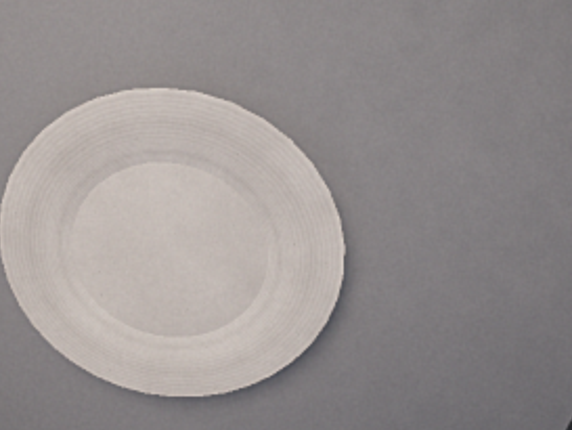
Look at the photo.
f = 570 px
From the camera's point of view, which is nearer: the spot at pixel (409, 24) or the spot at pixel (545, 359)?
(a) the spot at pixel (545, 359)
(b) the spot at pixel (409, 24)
(b) the spot at pixel (409, 24)
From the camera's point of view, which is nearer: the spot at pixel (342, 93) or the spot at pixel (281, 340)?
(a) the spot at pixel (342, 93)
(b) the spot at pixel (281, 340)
(a) the spot at pixel (342, 93)
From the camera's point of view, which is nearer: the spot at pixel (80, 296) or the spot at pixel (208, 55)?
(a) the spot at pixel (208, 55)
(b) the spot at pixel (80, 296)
(a) the spot at pixel (208, 55)
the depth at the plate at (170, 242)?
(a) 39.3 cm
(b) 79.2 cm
(a) 39.3 cm
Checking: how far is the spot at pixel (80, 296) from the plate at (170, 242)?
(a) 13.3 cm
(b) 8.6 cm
(b) 8.6 cm
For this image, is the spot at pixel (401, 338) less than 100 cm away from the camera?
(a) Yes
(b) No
(a) Yes
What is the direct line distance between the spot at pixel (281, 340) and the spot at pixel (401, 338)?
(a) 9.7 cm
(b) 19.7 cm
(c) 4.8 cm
(a) 9.7 cm
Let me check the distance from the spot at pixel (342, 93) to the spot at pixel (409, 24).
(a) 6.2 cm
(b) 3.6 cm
(a) 6.2 cm
